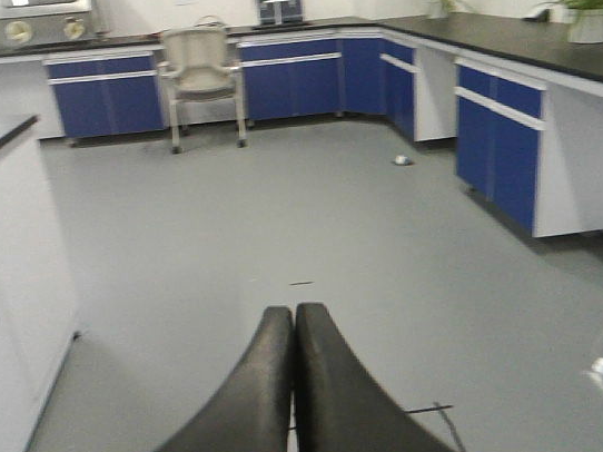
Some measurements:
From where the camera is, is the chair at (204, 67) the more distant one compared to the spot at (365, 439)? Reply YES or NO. YES.
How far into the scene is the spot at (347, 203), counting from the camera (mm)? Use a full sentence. From where the picture was taken, the spot at (347, 203) is about 2847 millimetres away.
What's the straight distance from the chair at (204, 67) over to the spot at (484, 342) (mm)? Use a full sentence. A straight line from the chair at (204, 67) to the spot at (484, 342) would be 2764 millimetres long.
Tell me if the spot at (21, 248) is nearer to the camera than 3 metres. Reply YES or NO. YES.
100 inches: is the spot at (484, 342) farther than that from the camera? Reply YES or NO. NO.
